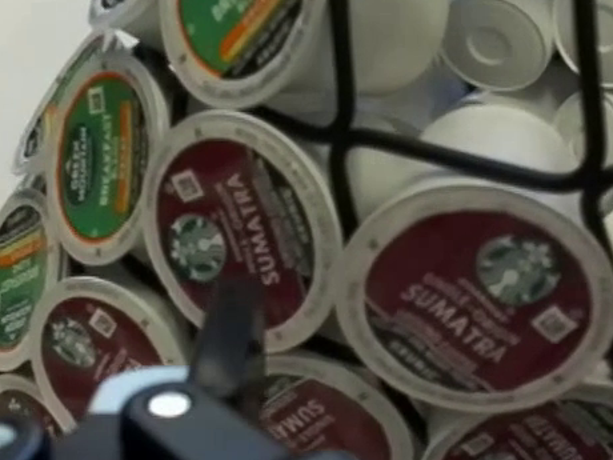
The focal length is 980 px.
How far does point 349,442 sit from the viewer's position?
0.688 feet

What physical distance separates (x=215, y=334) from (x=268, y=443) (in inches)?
1.16

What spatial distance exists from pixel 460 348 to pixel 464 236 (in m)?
0.02

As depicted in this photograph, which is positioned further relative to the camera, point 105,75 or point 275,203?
point 105,75

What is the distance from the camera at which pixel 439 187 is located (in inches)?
6.36

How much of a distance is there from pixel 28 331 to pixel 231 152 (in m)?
0.10

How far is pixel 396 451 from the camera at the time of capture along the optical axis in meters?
0.21

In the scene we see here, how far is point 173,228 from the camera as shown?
0.669 feet

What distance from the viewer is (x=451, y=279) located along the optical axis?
170mm

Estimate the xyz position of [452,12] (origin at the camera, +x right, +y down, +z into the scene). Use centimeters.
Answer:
(4.4, -6.6, 29.2)

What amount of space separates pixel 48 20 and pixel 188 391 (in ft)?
1.16

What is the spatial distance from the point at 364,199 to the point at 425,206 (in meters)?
0.02

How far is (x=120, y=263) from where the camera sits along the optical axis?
0.22 metres

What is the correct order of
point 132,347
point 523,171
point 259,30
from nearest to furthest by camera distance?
point 523,171 → point 259,30 → point 132,347

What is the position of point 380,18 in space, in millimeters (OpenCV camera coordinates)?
(15, -42, 193)

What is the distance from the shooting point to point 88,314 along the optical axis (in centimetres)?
22.8

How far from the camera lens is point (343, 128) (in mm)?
179

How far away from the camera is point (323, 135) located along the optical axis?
0.593 feet

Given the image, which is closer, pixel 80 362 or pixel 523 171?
pixel 523 171

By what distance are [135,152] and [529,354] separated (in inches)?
3.88

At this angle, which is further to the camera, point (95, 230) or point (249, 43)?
point (95, 230)

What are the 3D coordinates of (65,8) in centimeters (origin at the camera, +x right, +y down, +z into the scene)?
(-10.9, -10.1, 44.8)

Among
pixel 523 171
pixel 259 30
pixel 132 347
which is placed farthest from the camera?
pixel 132 347
